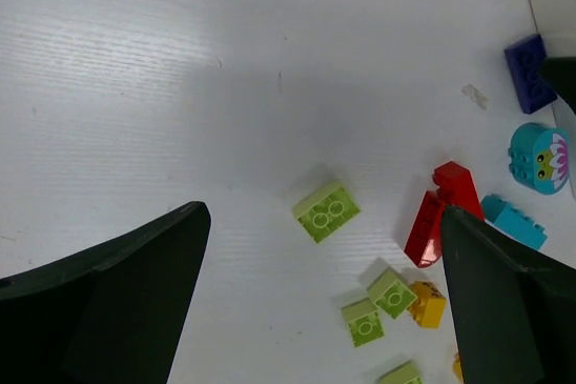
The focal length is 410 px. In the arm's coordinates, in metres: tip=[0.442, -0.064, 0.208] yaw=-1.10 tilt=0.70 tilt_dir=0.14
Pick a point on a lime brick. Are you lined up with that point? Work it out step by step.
Lime brick: pixel (327, 211)
Spot straight below the gripper: (262, 135)
Offset right in the image ~ 0.049 m
Offset up in the image ~ -0.063 m
Image right, in the arm's axes = (cos(yaw), sin(yaw)) = (cos(-1.10), sin(-1.10)) = (0.454, -0.891)
Image up, in the arm's axes = (-sin(yaw), cos(yaw)) = (0.891, 0.454)
Move = offset right * image right + offset up * image up = 0.049 * (0.454, -0.891) + (-0.063) * (0.891, 0.454) = (-0.034, -0.072) m
Goal = tip + move = (0.442, -0.064) + (-0.034, -0.072) = (0.408, -0.136) m
Length of the move = sqrt((-0.034)**2 + (-0.072)**2) = 0.080 m
Lined up (within 0.02 m)? 0.080 >= 0.02, so no
